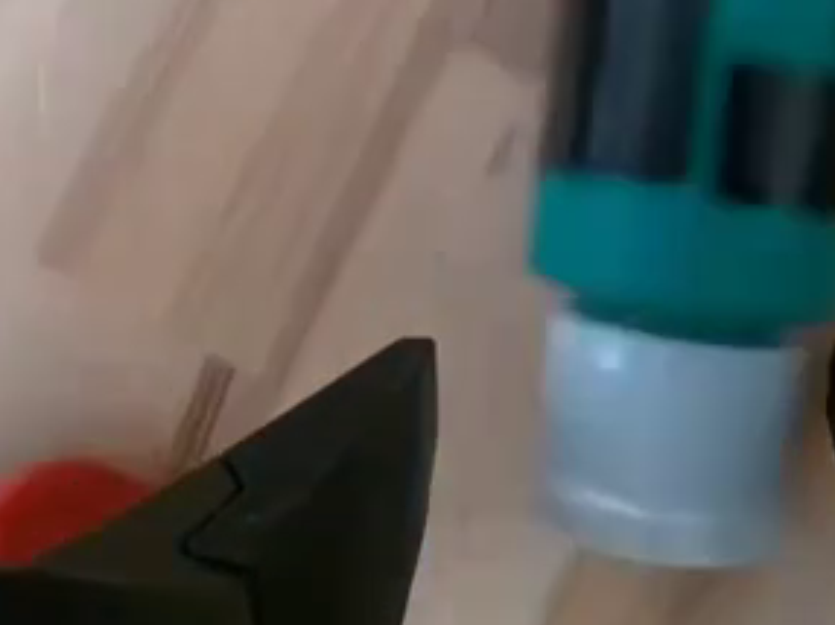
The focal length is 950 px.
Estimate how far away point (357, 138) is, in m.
0.125
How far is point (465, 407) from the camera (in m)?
0.125
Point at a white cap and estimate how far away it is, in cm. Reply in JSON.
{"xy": [672, 410], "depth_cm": 9.3}
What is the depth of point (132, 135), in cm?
12.9
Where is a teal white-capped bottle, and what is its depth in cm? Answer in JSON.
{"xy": [699, 220], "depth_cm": 8.9}
